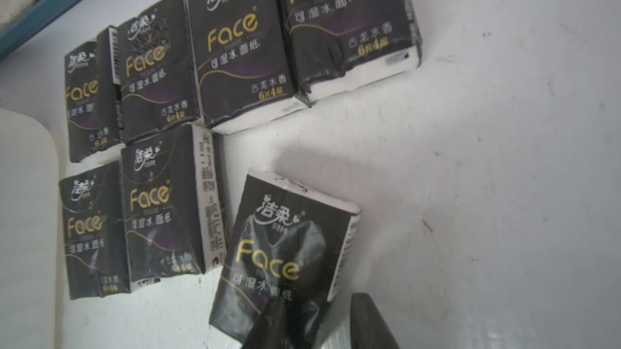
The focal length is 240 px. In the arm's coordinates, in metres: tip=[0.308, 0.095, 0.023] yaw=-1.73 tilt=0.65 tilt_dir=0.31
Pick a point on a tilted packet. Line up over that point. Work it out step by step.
Tilted packet: pixel (287, 239)
Going straight down, the gripper lands at: (302, 302)
Gap right in the picture ≈ -0.001 m
Gap up in the picture ≈ 0.025 m
Picture right, in the arm's axes = (cos(yaw), sin(yaw)) = (cos(-1.73), sin(-1.73)) = (-0.159, -0.987)
Picture up, in the arm's axes = (-sin(yaw), cos(yaw)) = (0.987, -0.159)
Move = gap right · picture right + gap up · picture up = -0.001 · (-0.159, -0.987) + 0.025 · (0.987, -0.159) = (0.025, -0.003) m
Target = tip + move = (0.308, 0.095) + (0.025, -0.003) = (0.333, 0.092) m
Length of the move = √(0.025² + (-0.003)²) = 0.025 m
Lined up to begin with (within 0.02 m)? 0.025 ≥ 0.02, so no
